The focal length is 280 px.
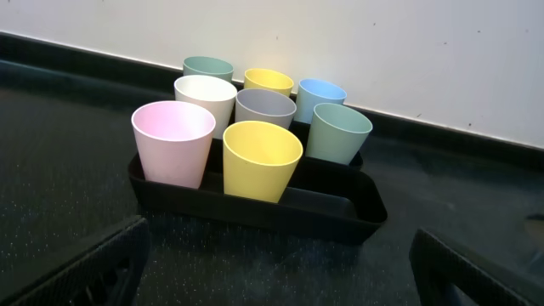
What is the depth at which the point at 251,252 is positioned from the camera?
26.2cm

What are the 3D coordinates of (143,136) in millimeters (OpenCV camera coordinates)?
(-104, -15, 234)

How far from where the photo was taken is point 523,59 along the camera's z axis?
44.4 centimetres

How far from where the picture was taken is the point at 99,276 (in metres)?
0.080

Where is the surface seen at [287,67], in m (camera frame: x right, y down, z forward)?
(0.037, -0.146, 0.465)

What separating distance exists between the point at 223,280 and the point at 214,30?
37.2 centimetres

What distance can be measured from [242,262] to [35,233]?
0.590 feet

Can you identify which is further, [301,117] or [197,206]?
[301,117]

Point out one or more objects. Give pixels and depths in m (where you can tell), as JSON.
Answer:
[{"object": "dark speckled counter", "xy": [69, 161], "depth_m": 0.313}, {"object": "white wall", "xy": [383, 51], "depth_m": 0.445}, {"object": "black tray", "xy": [341, 212]}]

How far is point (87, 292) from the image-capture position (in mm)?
76

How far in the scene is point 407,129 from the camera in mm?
503

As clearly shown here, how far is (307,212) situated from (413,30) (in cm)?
35.6

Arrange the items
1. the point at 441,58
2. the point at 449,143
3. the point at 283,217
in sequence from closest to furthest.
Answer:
the point at 283,217
the point at 441,58
the point at 449,143

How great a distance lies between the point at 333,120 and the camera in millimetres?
371

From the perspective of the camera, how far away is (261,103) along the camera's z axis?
370mm

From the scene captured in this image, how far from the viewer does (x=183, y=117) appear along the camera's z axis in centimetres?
28.3

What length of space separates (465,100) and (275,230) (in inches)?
17.04

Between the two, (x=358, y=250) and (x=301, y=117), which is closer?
(x=358, y=250)
